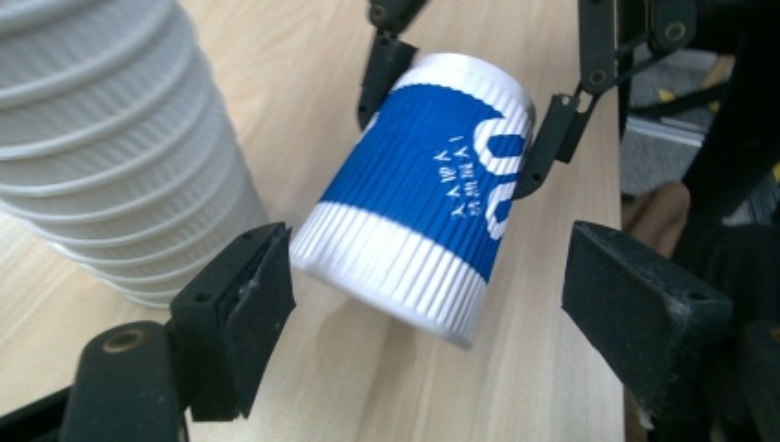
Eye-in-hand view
### will need to grip the cup seen at (396, 240), how wide is it
A rough figure will do. Spell it out.
six centimetres

### I'd like the distance from the camera to the cup seen at (396, 240). A rough figure will do. Spell it out.
eleven centimetres

